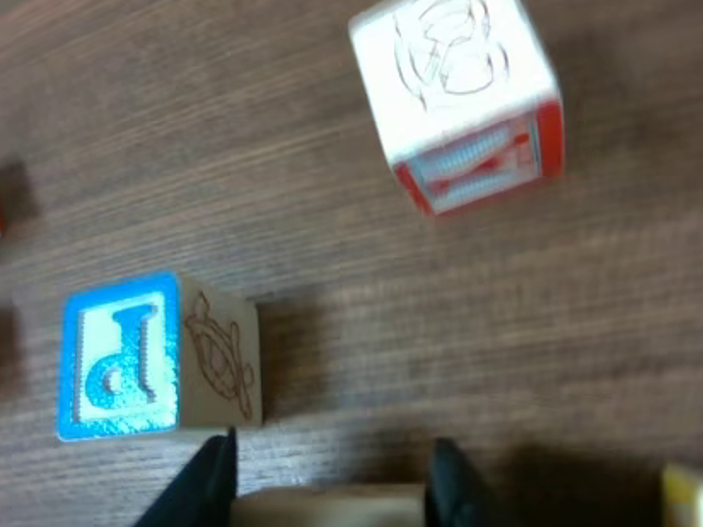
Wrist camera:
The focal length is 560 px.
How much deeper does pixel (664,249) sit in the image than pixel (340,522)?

Pixel (664,249) is farther by 2.7 centimeters.

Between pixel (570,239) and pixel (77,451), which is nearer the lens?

Pixel (570,239), it seems.

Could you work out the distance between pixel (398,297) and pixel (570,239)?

It comes to 3.8 centimeters.

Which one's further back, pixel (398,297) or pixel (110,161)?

That's pixel (110,161).

